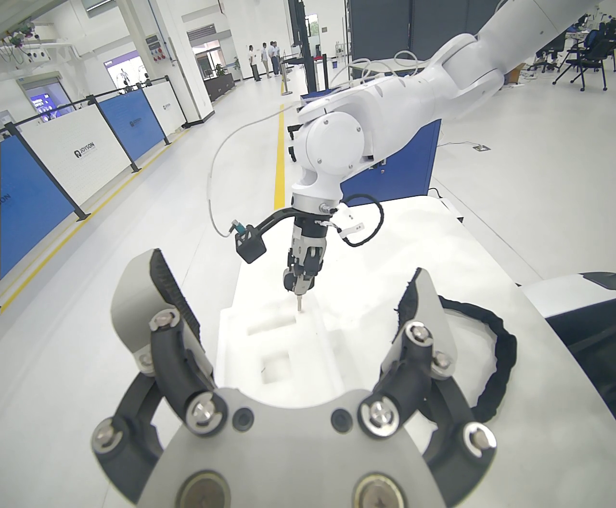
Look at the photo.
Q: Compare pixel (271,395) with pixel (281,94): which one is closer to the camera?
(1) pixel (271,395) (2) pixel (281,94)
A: 1
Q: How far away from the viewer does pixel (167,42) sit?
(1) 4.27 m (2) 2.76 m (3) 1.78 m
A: 1
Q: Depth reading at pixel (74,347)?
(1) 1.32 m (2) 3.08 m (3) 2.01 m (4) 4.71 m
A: 1
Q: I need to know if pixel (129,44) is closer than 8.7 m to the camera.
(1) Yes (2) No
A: 1
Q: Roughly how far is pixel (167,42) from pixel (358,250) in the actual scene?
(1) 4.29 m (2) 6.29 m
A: 2
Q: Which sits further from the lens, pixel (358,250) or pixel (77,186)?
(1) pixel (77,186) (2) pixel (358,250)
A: 1
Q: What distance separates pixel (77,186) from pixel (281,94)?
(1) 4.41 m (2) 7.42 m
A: 1
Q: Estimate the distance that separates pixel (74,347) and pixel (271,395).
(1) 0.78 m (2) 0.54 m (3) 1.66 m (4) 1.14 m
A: 3
